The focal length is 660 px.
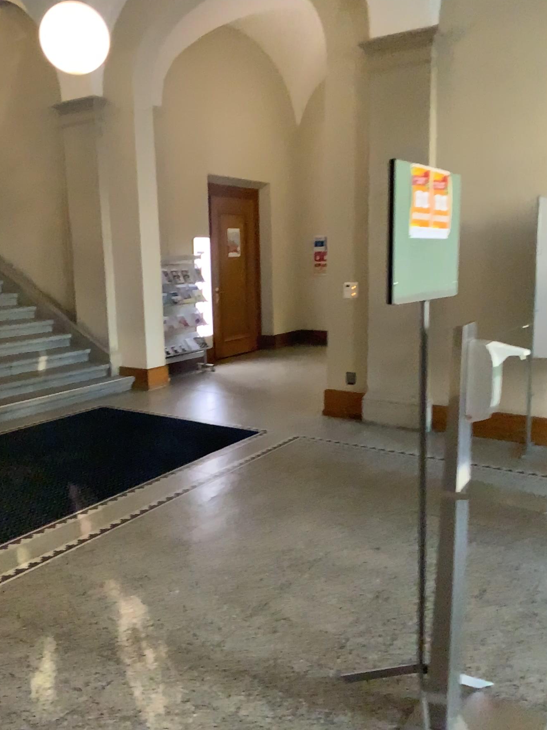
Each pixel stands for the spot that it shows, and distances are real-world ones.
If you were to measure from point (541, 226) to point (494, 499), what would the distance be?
2.11m

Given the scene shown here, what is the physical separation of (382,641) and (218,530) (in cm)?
132

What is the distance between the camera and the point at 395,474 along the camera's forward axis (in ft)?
15.1

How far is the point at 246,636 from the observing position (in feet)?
8.92

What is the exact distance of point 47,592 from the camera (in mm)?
3093

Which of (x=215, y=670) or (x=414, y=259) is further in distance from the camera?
(x=215, y=670)

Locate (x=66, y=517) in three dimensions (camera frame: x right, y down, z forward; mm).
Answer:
(-1227, 906, 3916)

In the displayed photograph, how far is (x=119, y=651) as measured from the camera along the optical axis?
2.63m

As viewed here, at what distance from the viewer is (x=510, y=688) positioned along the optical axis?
238 centimetres

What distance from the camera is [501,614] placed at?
283 centimetres

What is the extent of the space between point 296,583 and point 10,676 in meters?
1.28

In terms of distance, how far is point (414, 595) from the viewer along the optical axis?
2.99 meters

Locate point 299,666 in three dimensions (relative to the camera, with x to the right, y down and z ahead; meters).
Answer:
(0.10, 1.15, 2.52)

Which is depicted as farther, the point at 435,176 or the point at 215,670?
the point at 215,670

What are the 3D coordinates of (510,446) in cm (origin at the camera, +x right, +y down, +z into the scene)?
(177, 61, 491)

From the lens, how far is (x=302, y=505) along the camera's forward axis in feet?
13.4

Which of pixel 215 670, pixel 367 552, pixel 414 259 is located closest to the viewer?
pixel 414 259

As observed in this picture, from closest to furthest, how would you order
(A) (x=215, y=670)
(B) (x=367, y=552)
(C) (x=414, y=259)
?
(C) (x=414, y=259) → (A) (x=215, y=670) → (B) (x=367, y=552)

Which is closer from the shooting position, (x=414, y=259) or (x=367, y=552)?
(x=414, y=259)

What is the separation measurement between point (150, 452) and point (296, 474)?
3.83ft

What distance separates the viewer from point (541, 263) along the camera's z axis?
478 cm

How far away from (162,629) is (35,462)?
2459 millimetres

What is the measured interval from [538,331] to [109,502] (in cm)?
327
